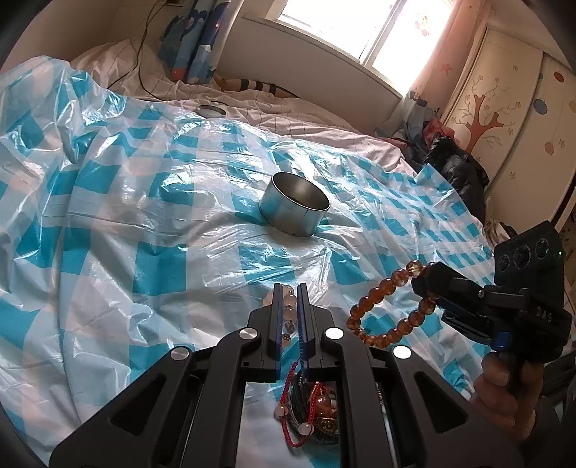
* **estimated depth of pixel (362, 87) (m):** 1.046
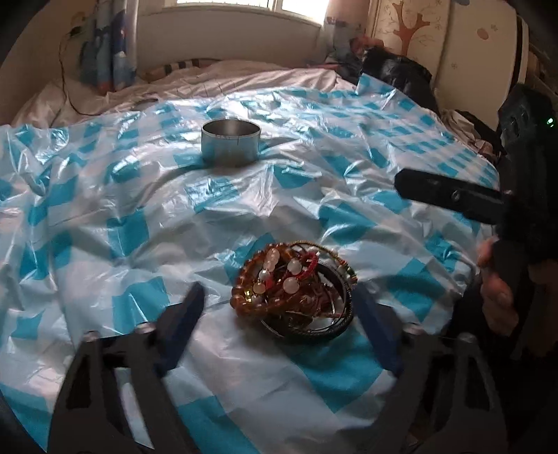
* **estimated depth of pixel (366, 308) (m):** 0.096
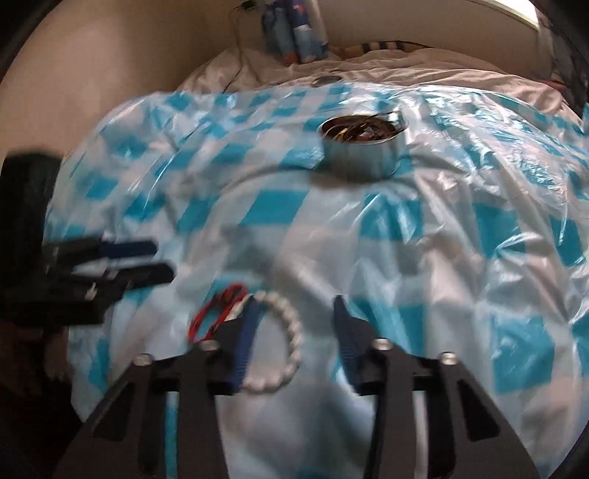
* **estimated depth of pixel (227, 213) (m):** 0.234
